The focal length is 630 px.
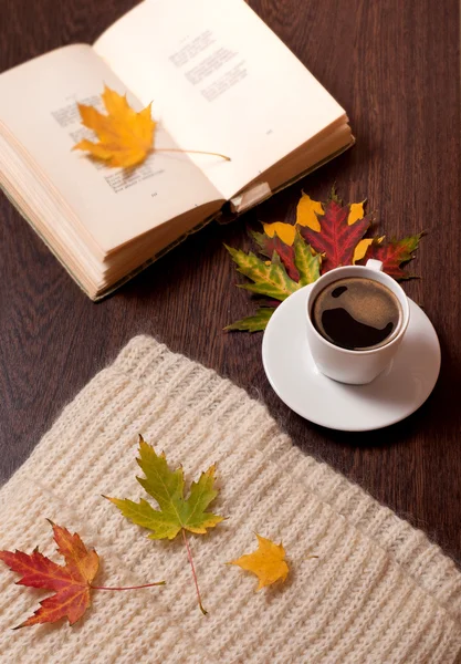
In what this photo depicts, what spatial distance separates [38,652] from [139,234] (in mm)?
463

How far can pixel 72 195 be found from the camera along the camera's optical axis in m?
0.80

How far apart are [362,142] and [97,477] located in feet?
1.89

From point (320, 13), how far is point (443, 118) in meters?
0.26

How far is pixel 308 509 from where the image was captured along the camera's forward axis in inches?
24.9

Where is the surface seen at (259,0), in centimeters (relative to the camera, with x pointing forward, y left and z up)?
(99, -5, 52)

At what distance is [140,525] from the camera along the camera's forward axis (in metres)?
0.61

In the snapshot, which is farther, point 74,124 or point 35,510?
point 74,124

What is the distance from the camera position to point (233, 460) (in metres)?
0.65

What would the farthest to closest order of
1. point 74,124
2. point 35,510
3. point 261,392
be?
point 74,124 > point 261,392 > point 35,510

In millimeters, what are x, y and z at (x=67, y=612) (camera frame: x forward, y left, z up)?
(568, 148, -254)

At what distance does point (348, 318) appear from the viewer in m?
0.64

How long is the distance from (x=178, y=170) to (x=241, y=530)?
47 cm

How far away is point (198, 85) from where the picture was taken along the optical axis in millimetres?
881

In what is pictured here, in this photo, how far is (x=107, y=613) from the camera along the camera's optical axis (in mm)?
574

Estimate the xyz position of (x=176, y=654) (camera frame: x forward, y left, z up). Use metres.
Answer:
(0.57, 0.05, -0.29)

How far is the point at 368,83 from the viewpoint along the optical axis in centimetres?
92

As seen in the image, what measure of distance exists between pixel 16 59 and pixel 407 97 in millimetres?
586

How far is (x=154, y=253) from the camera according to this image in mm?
811

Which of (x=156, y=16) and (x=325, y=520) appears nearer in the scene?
(x=325, y=520)

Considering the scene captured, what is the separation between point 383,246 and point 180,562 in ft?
1.49

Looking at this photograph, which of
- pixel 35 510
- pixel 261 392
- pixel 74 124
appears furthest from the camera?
pixel 74 124
